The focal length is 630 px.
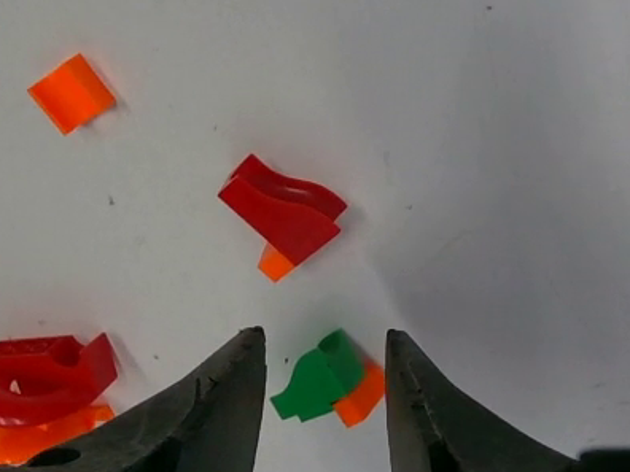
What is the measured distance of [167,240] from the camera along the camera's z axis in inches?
8.24

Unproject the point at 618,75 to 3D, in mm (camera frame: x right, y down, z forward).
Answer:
(77, -41, 157)

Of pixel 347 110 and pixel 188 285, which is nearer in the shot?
pixel 347 110

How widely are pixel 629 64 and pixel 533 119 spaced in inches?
1.04

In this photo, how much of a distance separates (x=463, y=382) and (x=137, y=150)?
0.14 meters

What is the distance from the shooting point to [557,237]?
18.4cm

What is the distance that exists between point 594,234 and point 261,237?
10.2cm

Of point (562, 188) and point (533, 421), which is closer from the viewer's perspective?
point (562, 188)

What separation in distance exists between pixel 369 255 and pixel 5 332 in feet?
0.49

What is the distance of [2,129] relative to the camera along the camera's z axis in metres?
0.20

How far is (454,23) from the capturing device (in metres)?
0.16

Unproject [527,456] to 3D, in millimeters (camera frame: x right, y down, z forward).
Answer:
(25, 26, 72)

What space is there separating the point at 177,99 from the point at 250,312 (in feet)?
0.26

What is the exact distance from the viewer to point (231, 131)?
0.604 feet

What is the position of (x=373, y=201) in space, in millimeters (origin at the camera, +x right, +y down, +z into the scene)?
(17, -10, 188)

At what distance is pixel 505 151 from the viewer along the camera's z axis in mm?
173

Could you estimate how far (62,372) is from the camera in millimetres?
228

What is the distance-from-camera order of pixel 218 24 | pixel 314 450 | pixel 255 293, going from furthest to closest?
pixel 314 450 > pixel 255 293 > pixel 218 24

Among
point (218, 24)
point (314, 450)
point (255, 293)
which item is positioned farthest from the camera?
point (314, 450)

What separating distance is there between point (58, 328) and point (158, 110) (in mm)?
105

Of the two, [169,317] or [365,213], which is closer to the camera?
[365,213]

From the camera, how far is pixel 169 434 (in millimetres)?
83

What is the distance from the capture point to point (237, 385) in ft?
0.39
